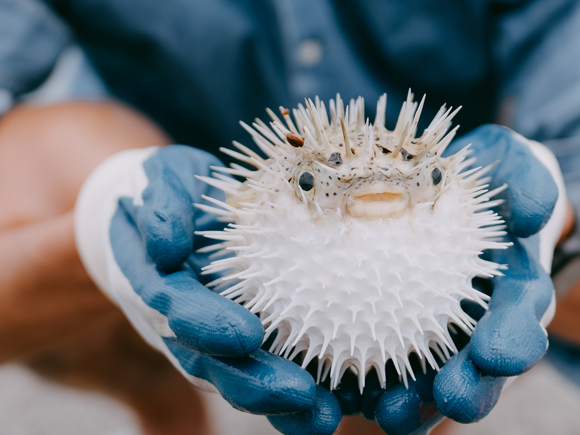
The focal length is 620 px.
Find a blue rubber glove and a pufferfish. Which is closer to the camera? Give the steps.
Blue rubber glove: at (510, 293), depth ≈ 28.0 cm
Pufferfish: at (354, 236), depth ≈ 23.6 cm
Compare the depths: 23.6 < 28.0
Closer to the camera: pufferfish
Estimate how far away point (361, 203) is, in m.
0.239
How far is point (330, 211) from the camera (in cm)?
24.3
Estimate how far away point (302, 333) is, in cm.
24.9
